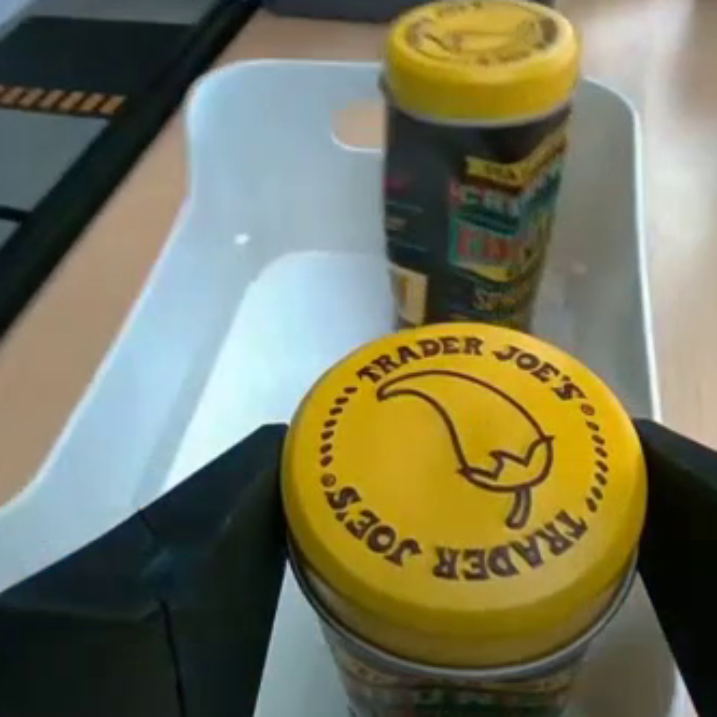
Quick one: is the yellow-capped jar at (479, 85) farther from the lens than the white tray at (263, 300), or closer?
closer
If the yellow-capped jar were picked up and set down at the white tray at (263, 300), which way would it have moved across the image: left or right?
left
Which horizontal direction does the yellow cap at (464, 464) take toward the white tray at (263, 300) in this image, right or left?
left
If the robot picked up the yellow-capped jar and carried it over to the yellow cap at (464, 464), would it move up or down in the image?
down
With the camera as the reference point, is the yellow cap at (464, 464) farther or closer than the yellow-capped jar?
closer
